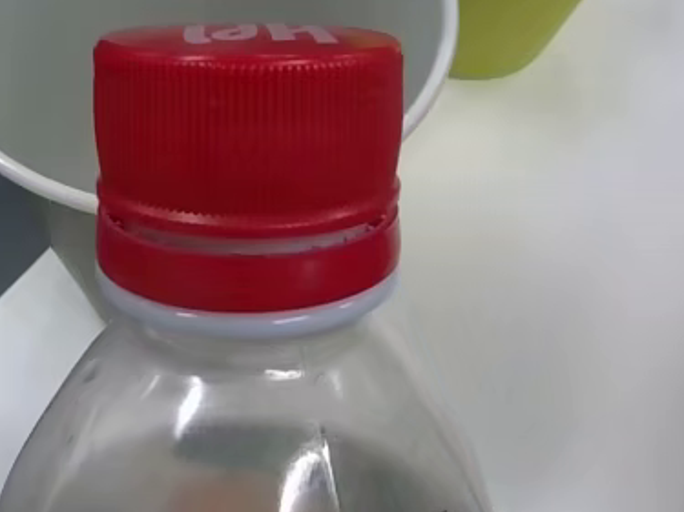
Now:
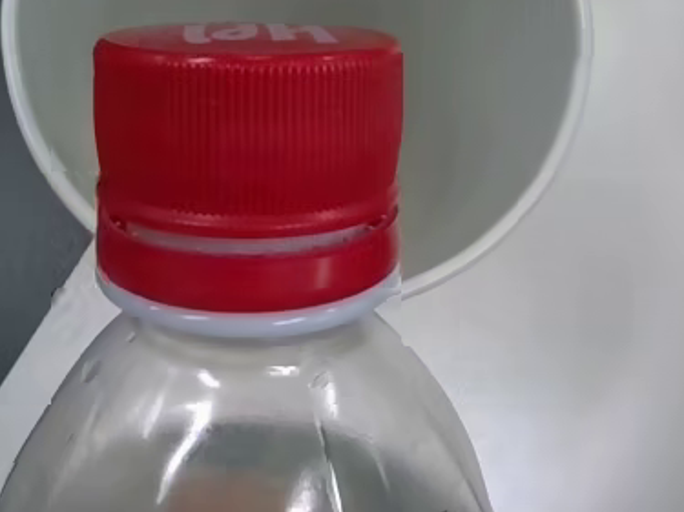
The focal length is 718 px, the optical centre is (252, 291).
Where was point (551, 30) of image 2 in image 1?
[426, 26]
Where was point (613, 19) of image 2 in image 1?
[551, 145]
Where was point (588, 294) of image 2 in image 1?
[521, 393]
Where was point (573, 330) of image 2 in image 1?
[504, 429]
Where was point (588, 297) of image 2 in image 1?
[521, 397]
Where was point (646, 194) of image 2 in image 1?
[583, 302]
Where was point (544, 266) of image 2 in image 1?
[475, 360]
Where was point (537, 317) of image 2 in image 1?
[465, 411]
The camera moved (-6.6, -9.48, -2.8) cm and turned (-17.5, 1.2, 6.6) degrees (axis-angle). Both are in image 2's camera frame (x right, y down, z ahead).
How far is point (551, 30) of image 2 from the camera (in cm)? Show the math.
In image 1: (426, 26)
Lens distortion: small
Corrected for the turn = (426, 26) rotated by (17.5, -1.2, -6.6) degrees = (390, -285)
Parallax in y = -285 - 30 = -315 px
Pixels from centre = -285 - 291 = -576 px
Depth = (focal length * move down - pixels from centre * move ahead) / parallax = (718 * (-9.48) - (-576) * (-2.8)) / (-315) = (-6806.64 - 1612.8) / (-315) = -8419.44 / (-315) = 26.7 cm
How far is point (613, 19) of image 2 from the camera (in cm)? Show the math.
In image 1: (551, 145)
Lens distortion: small
Corrected for the turn = (551, 145) rotated by (17.5, -1.2, -6.6) degrees = (536, -143)
Parallax in y = -143 - 19 = -162 px
Pixels from centre = -143 - 291 = -434 px
Depth = (focal length * move down - pixels from centre * move ahead) / parallax = (718 * (-9.48) - (-434) * (-2.8)) / (-162) = (-6806.64 - 1215.2) / (-162) = -8021.84 / (-162) = 49.5 cm
